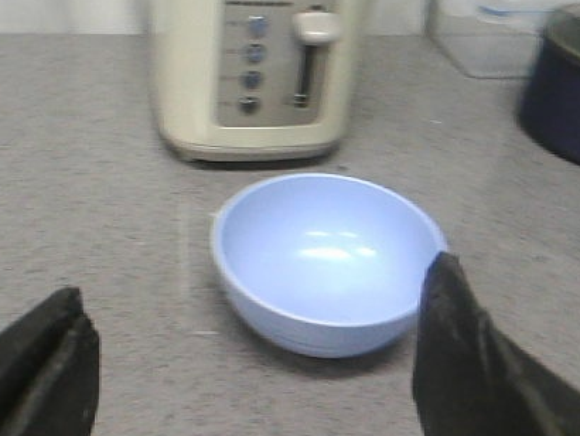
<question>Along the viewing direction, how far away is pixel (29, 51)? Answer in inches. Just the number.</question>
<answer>26.7</answer>
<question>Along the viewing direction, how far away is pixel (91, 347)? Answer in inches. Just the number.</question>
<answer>4.3</answer>
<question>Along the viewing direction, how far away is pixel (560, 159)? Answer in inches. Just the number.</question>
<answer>23.8</answer>
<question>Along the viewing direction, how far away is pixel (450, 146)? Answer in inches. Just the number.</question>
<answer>23.9</answer>
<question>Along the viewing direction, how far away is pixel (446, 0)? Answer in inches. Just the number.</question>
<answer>29.1</answer>
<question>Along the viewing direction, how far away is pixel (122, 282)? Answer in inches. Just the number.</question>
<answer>17.2</answer>
